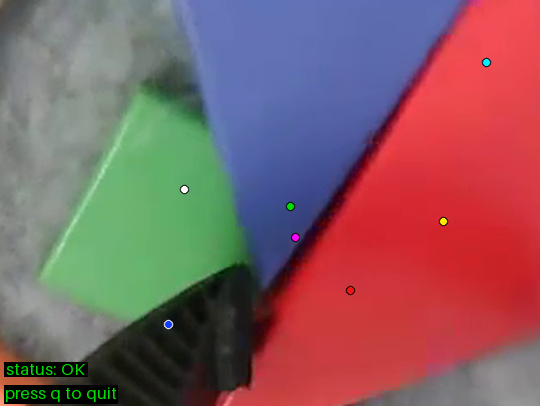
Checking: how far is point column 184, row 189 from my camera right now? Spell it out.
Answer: Twelve centimetres
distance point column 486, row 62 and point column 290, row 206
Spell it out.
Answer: Four centimetres
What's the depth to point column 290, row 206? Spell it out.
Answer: Twelve centimetres
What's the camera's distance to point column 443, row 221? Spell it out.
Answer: Twelve centimetres
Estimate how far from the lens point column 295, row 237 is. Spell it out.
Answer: Twelve centimetres
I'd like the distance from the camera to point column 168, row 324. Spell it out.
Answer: Eleven centimetres
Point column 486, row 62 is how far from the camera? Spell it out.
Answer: Eleven centimetres
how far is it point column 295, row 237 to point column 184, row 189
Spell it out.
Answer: Two centimetres
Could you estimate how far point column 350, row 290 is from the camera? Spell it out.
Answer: Twelve centimetres
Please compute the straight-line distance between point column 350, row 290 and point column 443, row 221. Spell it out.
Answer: Two centimetres
